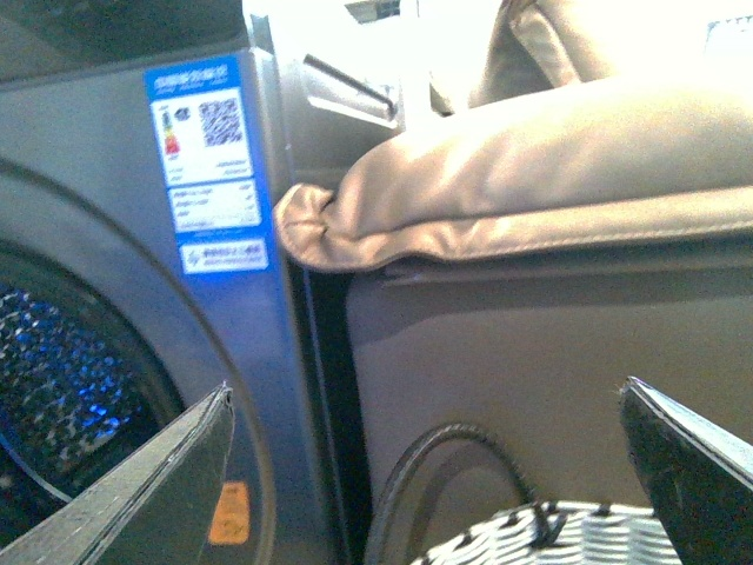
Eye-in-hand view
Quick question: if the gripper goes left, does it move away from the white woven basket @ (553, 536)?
yes
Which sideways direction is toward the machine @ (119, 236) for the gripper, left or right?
left
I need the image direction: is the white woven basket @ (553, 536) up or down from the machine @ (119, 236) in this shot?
down
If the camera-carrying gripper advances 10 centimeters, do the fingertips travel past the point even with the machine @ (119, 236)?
no
